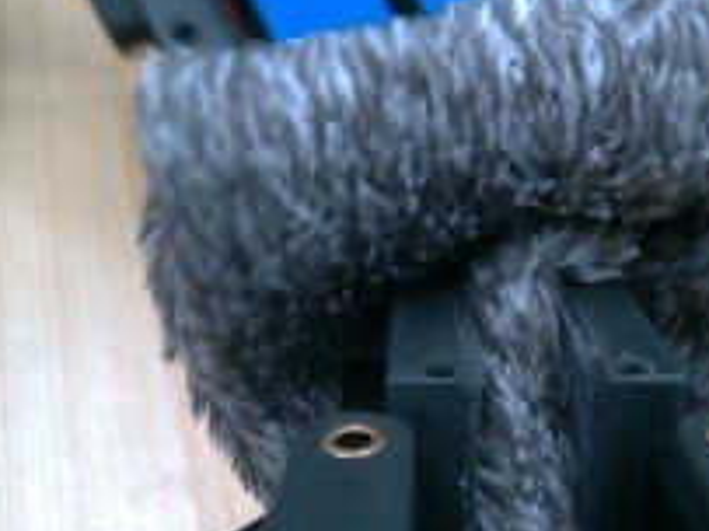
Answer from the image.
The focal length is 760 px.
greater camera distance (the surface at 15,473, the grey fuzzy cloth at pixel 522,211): The surface at 15,473
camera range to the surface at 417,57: 8.2 cm
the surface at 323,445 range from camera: 6.8 cm
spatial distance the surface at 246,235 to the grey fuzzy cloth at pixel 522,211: 3.1 cm
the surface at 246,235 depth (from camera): 8.3 cm
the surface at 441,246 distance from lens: 8.7 cm
